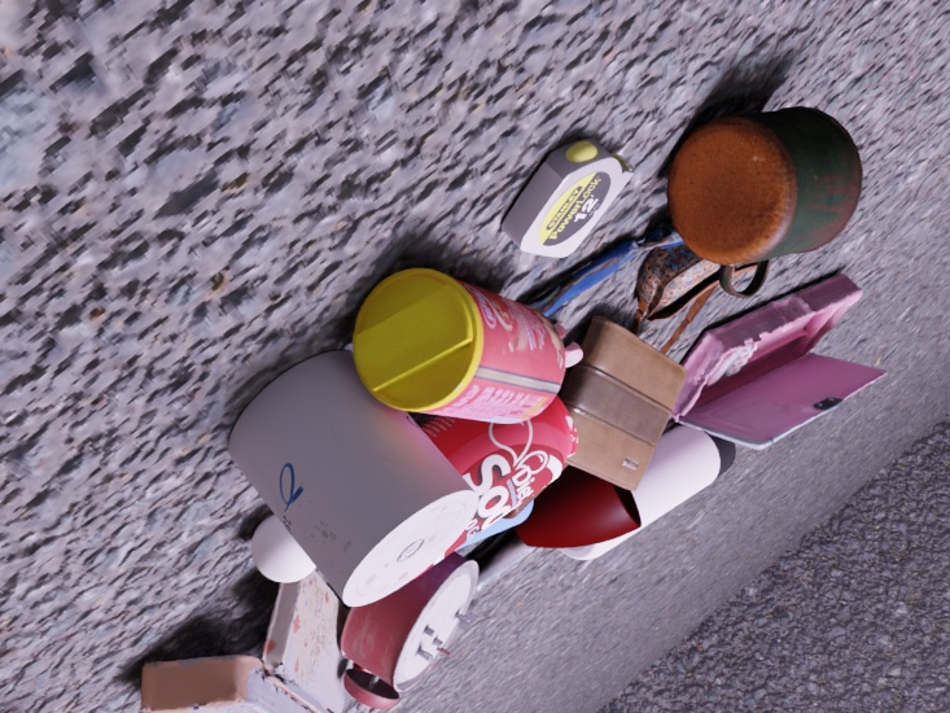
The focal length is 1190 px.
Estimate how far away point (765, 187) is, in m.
0.643
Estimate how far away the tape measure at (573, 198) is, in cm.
60.6
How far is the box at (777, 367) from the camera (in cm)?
105.3
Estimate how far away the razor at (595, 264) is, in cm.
70.9
